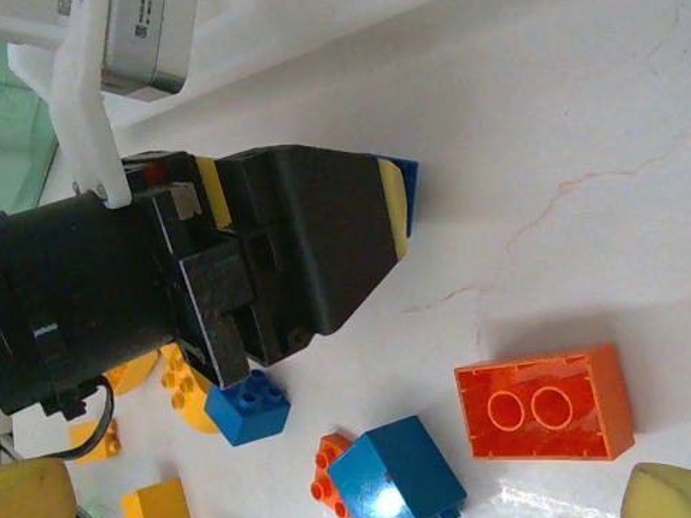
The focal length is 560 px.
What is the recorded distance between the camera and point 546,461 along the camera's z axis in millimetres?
192

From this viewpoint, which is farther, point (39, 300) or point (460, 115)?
point (460, 115)

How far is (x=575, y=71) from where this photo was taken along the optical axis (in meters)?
0.185

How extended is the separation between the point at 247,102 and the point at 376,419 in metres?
0.184

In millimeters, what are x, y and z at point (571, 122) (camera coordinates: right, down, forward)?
(74, -45, 186)

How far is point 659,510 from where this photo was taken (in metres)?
0.083

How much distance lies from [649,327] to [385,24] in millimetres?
159

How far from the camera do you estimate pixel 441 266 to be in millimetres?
223

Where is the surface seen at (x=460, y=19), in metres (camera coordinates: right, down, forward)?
(0.043, -0.091, 0.215)

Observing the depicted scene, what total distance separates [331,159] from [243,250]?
3.8cm

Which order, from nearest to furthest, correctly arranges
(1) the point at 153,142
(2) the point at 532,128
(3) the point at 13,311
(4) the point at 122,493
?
(3) the point at 13,311 < (2) the point at 532,128 < (1) the point at 153,142 < (4) the point at 122,493

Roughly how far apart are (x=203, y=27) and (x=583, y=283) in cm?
19.7

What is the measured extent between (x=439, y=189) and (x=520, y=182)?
0.035m

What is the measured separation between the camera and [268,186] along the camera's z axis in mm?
161

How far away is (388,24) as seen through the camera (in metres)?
0.241

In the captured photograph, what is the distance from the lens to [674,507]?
0.079 meters

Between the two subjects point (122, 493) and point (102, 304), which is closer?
point (102, 304)

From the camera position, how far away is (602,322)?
0.179 m

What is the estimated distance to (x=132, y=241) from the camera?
0.531ft

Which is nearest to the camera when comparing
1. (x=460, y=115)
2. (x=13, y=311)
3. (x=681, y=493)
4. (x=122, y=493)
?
(x=681, y=493)

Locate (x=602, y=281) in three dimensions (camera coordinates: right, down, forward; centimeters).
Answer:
(8.2, 0.7, 17.9)

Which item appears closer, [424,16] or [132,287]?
[132,287]
